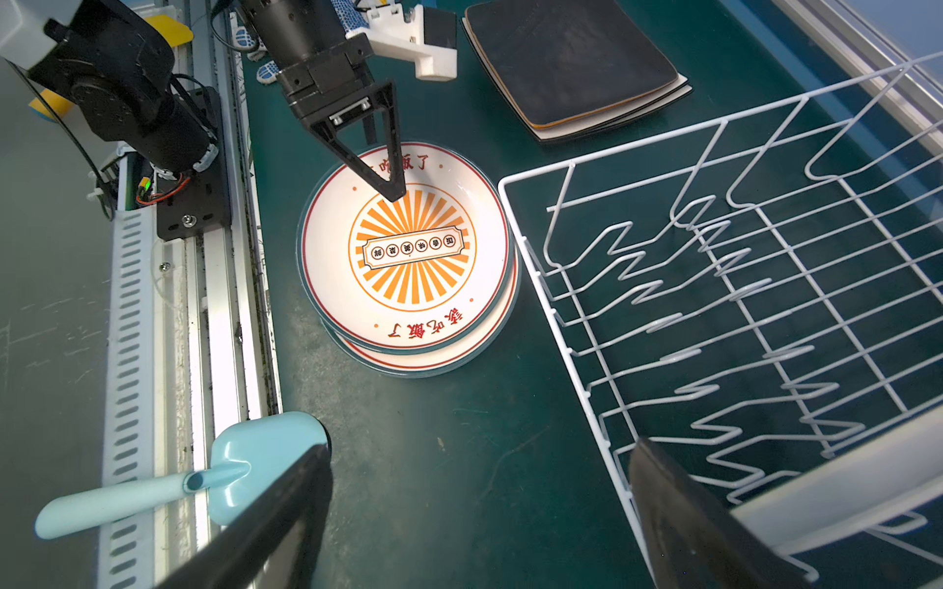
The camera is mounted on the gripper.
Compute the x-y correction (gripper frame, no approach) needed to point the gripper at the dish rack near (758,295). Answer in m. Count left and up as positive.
[-0.286, -0.082]
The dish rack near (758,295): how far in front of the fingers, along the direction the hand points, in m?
0.217
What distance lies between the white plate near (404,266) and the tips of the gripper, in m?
0.236
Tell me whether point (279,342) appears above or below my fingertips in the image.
above
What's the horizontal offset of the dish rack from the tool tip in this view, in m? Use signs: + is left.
-0.286
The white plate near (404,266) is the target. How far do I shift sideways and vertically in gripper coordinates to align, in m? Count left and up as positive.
[0.063, -0.051]
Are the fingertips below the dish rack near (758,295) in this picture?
yes
